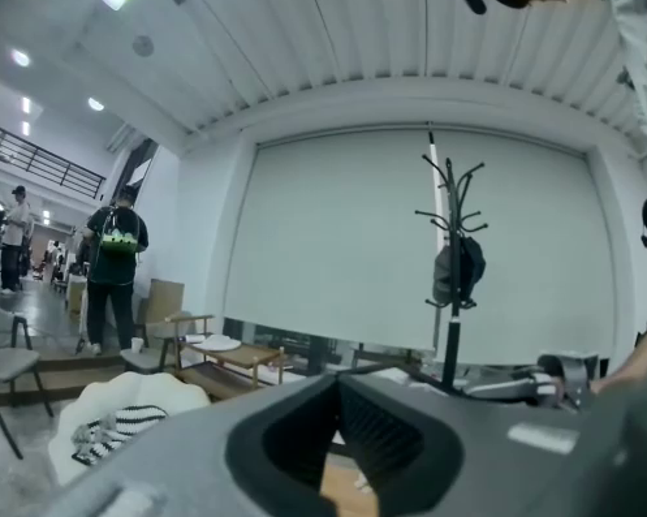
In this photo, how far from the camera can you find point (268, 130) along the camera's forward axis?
1854mm

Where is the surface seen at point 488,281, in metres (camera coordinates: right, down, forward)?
(1.101, 0.134, 1.075)

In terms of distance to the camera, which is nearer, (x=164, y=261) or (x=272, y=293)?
(x=272, y=293)

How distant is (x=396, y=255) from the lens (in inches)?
51.56

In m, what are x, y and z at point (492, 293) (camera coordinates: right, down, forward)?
(1.123, 0.210, 1.049)

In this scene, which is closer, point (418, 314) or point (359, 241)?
point (418, 314)

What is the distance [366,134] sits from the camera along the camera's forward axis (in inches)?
64.01

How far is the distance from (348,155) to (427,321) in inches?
57.41

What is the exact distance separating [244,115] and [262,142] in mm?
357

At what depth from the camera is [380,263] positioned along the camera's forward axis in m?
1.33

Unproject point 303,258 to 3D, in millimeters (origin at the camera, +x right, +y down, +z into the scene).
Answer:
(-150, -2, 1515)

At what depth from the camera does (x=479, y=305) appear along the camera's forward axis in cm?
106.2

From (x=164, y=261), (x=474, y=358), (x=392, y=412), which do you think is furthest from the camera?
(x=164, y=261)

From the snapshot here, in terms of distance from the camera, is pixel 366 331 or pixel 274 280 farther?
pixel 274 280

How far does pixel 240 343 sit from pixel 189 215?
4.839 ft

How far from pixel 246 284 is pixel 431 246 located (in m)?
1.48

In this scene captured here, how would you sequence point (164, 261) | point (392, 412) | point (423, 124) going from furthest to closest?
point (164, 261) → point (423, 124) → point (392, 412)

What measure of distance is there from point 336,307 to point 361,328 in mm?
225

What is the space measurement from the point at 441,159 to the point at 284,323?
1801 millimetres

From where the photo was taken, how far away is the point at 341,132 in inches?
66.73

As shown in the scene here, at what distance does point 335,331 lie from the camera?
1.31m

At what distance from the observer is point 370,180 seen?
1.50 m

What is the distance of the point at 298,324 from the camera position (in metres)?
1.40
